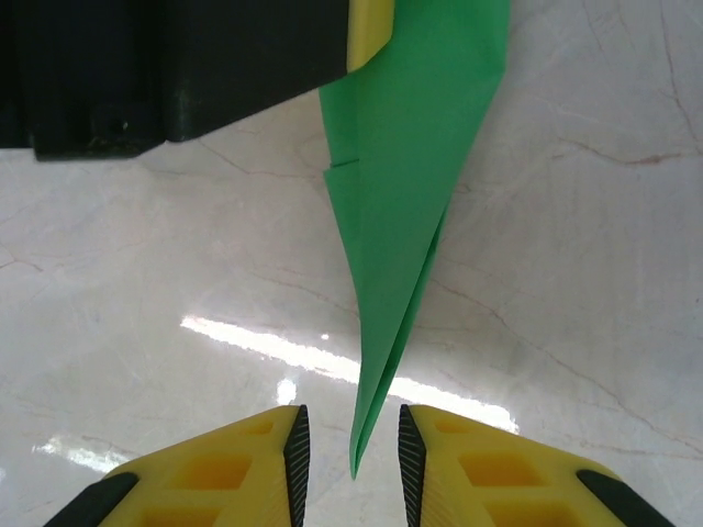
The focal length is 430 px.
The distance between the lens and the spot at 405,135 is 11.4 centimetres.
Between the spot at 90,231 and the spot at 69,506, the distance is 11.3 centimetres.
In this image, the depth of the spot at 531,215 is roughly 11.9 centimetres.
Weighing the spot at 468,82 against the spot at 90,231 for camera distance, the nearer is the spot at 468,82.
Measured from the camera, the spot at 374,418 is 12.6 centimetres away.
Of the spot at 69,506 and the spot at 604,459, the camera is farther from the spot at 604,459.
